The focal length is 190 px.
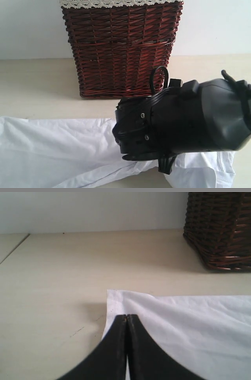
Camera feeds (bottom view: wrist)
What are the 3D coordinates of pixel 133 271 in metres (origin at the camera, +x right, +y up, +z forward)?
(0.020, 0.014, 0.457)

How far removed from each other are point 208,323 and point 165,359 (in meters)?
0.255

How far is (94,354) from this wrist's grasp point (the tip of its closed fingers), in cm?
4.8

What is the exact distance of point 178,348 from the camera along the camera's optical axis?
0.878ft

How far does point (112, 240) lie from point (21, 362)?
0.428m

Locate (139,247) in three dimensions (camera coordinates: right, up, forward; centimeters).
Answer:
(4.4, 8.8, 56.5)

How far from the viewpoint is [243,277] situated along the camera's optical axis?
1.379 ft

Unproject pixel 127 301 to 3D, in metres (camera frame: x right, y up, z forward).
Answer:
(0.005, -0.045, 0.358)

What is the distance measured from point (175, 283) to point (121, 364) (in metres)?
0.360

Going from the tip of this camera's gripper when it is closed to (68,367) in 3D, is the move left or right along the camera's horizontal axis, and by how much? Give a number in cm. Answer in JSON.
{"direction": "left", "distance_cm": 7.7}

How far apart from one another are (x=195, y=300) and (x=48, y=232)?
567mm

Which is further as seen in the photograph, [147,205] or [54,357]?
[147,205]

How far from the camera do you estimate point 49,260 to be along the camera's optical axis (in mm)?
519

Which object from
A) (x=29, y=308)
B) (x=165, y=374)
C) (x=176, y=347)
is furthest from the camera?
(x=29, y=308)

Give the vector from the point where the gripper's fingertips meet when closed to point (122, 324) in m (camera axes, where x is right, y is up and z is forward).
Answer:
(-0.003, 0.007, -0.019)

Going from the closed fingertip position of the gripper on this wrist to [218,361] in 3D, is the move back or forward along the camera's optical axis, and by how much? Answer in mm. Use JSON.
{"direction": "forward", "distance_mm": 125}

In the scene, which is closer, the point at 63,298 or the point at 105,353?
the point at 105,353

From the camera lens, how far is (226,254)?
41.4 cm

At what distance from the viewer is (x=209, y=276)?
425mm

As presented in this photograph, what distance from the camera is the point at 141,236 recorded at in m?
0.630

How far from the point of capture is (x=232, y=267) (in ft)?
1.415

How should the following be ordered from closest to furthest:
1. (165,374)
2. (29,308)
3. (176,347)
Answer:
(165,374) < (176,347) < (29,308)

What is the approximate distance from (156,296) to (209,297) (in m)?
0.093

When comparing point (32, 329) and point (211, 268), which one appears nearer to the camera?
point (32, 329)

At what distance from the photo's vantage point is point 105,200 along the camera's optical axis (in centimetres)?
62.5

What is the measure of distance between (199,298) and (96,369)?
0.315 m

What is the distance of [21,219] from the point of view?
0.667 m
